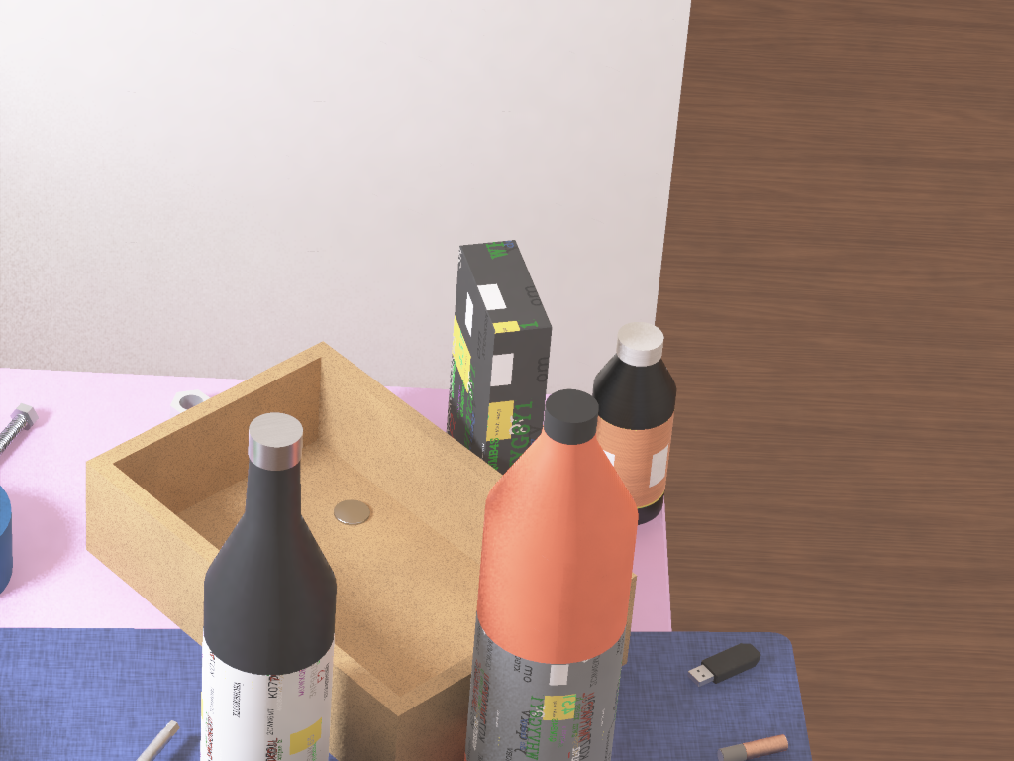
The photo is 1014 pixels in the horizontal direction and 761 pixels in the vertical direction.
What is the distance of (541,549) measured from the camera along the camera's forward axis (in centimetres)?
213.3

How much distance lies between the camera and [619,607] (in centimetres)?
218.2

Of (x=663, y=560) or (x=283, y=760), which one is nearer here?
(x=283, y=760)

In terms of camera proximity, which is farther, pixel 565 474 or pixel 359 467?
pixel 359 467

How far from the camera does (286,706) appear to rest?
86.00 inches

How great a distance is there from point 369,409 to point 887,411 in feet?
4.635

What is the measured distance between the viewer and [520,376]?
7.947 ft

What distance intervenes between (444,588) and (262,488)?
0.364 m

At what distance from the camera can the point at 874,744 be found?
3.451m

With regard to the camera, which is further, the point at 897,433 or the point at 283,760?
the point at 897,433

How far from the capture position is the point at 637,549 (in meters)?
2.500

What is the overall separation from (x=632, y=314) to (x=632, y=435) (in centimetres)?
35.5

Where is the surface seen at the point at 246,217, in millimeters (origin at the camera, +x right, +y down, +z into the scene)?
(-190, -118, 2755)

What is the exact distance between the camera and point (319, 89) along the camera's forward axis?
2.684 metres

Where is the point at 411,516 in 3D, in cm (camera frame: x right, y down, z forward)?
(-6.3, 9.0, 250.6)

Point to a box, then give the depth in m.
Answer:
(497, 355), 2.406 m

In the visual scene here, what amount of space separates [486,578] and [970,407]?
5.694 feet

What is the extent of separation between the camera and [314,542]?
2.155 metres

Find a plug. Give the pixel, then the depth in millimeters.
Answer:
(725, 664), 2406 millimeters
